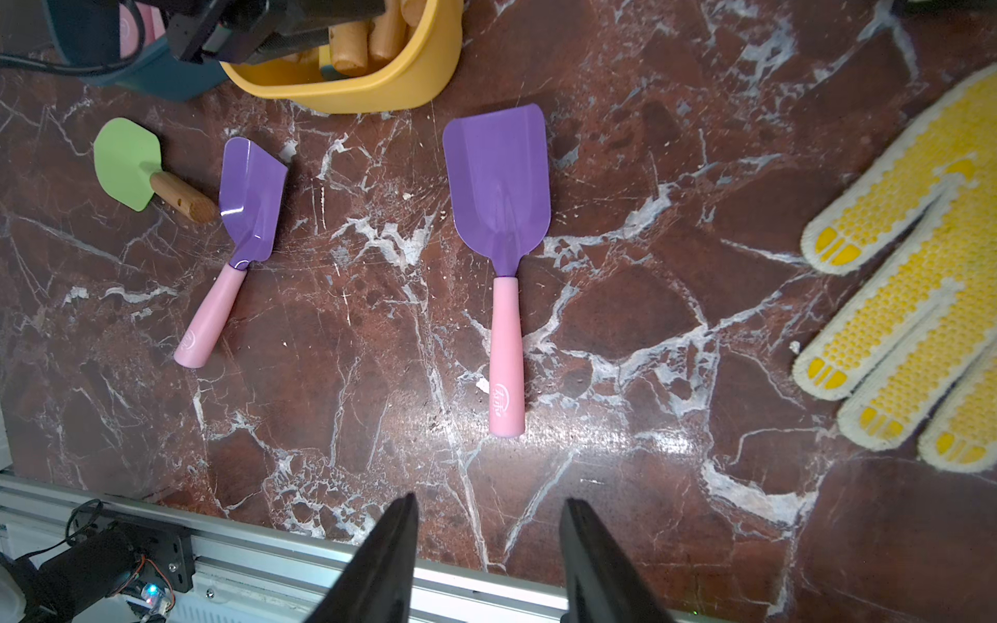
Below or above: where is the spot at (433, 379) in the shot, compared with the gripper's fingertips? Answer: Above.
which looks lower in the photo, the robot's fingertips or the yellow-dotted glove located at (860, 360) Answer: The robot's fingertips.
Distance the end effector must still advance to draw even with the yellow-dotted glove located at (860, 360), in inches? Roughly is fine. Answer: 4 in forward.
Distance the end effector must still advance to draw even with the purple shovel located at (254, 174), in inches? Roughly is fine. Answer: 10 in forward.
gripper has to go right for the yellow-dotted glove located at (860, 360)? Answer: yes
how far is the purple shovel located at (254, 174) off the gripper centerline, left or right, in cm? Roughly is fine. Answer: 20 cm left.
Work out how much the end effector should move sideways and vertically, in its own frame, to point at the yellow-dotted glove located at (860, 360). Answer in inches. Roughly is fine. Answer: 8 in right, 1 in down.
